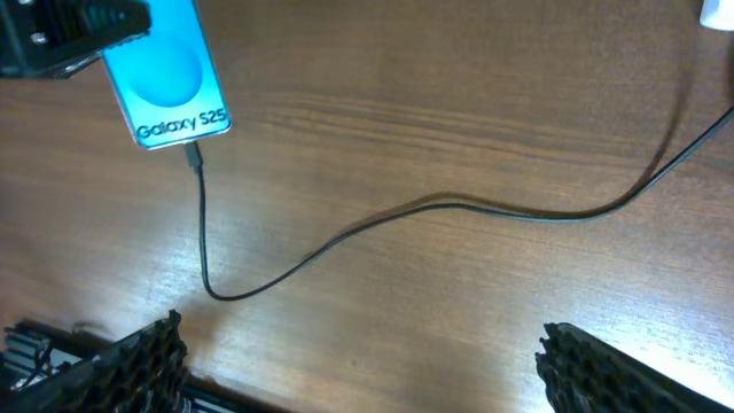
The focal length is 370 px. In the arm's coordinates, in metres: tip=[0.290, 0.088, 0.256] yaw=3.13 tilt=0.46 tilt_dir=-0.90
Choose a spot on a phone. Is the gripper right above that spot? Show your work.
Phone: pixel (162, 70)
Spot straight below the gripper: (449, 222)
Gap right in the picture ≈ -0.193 m
Gap up in the picture ≈ 0.118 m
Picture right, in the arm's axes = (cos(yaw), sin(yaw)) = (cos(3.13), sin(3.13)) = (-1.000, 0.012)
Picture up, in the arm's axes = (-sin(yaw), cos(yaw)) = (-0.012, -1.000)
Move = gap right * picture right + gap up * picture up = -0.193 * (-1.000, 0.012) + 0.118 * (-0.012, -1.000) = (0.192, -0.120) m
Target = tip + move = (0.290, 0.088) + (0.192, -0.120) = (0.482, -0.032) m
Distance to move = sqrt(0.192^2 + (-0.120)^2) = 0.226 m
Lined up (within 0.02 m)? 0.226 >= 0.02, so no
